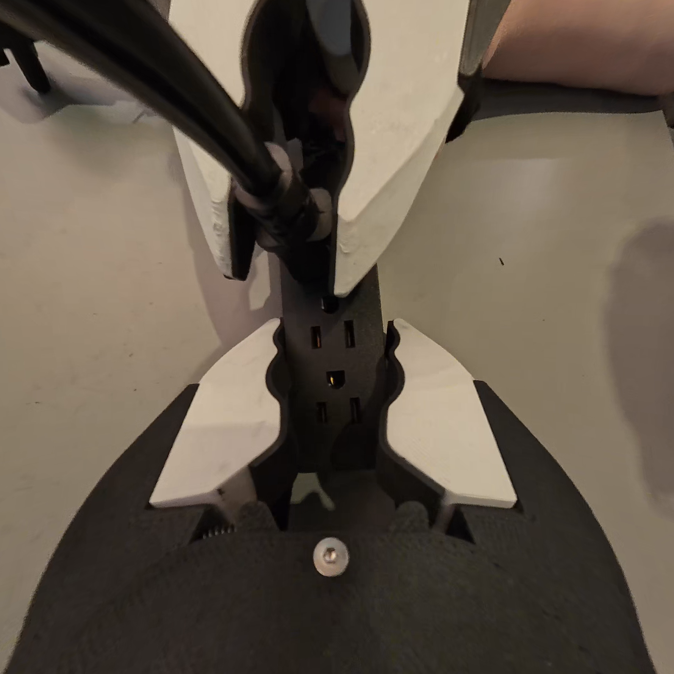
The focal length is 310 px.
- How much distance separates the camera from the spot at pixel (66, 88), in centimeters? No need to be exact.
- 16 centimetres
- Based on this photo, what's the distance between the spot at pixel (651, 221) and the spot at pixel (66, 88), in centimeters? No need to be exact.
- 35 centimetres
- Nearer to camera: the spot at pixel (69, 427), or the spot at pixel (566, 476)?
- The spot at pixel (566, 476)
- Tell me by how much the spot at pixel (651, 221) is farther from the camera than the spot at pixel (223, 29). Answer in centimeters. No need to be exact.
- 13 centimetres
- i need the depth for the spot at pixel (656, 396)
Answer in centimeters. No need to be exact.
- 18 centimetres
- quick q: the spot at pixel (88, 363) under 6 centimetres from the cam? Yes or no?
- No
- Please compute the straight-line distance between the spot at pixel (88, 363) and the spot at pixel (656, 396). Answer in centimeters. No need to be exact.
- 30 centimetres
